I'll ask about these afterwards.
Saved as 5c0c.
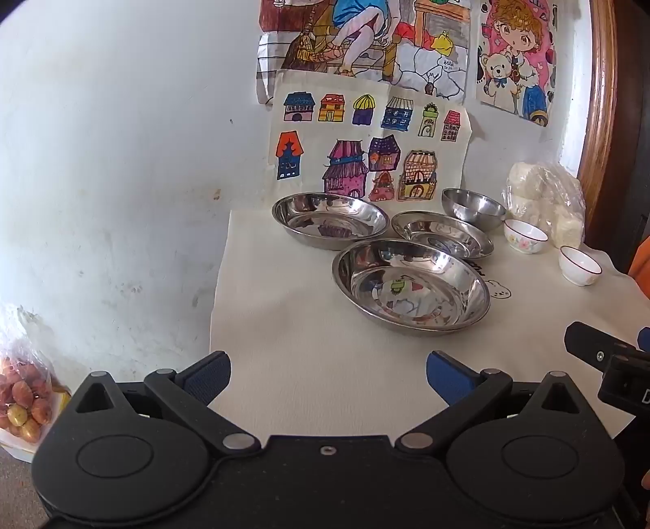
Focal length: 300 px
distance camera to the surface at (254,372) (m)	0.223
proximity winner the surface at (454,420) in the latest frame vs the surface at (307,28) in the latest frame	surface at (454,420) in the latest frame
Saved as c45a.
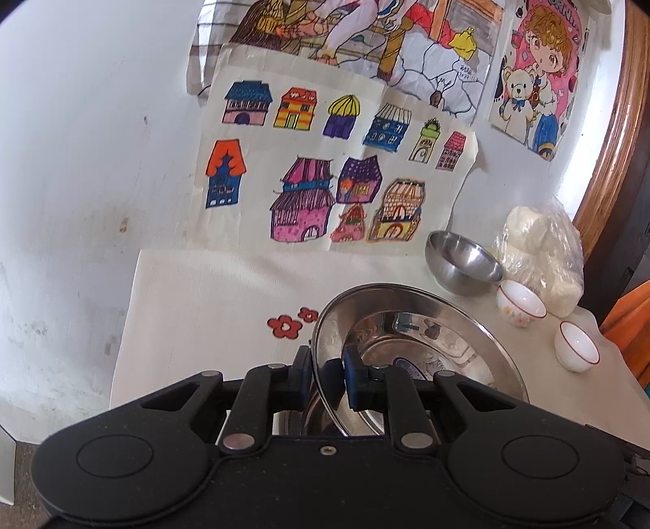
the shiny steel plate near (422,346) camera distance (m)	0.205
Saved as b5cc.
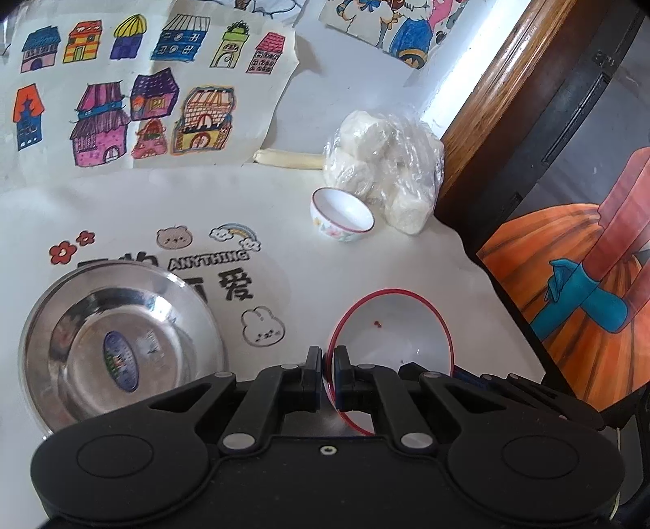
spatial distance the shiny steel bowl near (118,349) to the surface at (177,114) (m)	0.293
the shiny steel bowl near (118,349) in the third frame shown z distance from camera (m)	0.190
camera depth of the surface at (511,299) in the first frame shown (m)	0.335
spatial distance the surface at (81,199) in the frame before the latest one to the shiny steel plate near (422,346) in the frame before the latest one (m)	0.378
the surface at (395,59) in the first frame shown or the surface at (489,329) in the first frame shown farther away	surface at (395,59) in the first frame shown
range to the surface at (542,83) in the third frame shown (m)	0.446
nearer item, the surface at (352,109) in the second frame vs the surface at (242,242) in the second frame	surface at (352,109) in the second frame
